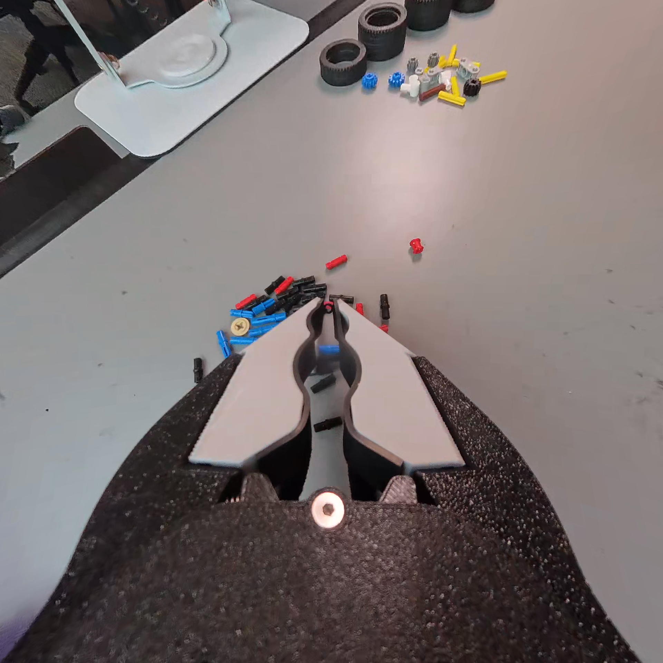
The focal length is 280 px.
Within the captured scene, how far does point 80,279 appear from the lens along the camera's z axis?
21.9 cm

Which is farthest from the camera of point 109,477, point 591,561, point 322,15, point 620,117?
point 322,15

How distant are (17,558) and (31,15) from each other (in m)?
2.336

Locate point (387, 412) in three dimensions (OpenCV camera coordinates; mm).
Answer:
(15, 22, 76)

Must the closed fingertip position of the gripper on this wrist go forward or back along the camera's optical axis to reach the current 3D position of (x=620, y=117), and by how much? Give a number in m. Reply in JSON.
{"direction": "forward", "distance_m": 0.053}

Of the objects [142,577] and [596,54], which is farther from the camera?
[596,54]

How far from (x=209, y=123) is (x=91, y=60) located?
2.236 m

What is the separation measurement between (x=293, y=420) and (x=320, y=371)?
0.317 feet

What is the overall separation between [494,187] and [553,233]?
0.052m

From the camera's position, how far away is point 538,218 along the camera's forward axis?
0.615 ft

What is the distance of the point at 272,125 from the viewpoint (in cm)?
25.1

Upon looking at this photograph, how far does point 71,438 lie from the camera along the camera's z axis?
0.583 ft

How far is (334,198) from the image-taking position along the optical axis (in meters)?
0.215

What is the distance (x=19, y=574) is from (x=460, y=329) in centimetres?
28.7

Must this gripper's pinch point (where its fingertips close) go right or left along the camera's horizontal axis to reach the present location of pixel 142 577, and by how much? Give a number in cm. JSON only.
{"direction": "left", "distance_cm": 3.0}

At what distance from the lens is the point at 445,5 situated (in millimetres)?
252

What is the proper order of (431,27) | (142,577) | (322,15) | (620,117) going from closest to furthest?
(142,577)
(620,117)
(431,27)
(322,15)

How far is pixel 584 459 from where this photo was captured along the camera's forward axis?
0.140m

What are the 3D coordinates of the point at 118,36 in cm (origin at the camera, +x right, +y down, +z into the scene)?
(-121.6, -168.5, 158.9)

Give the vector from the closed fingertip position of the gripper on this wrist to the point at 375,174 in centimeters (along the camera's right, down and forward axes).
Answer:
(3.5, -10.8, 6.5)

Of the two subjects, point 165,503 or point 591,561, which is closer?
point 165,503

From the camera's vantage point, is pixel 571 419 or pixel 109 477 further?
pixel 109 477

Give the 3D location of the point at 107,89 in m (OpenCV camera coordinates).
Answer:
(-0.236, -0.256, 0.294)

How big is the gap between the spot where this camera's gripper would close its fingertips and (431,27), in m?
0.310

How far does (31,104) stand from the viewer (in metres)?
1.550

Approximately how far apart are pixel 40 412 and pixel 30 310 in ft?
0.282

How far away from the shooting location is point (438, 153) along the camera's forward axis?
0.711 ft
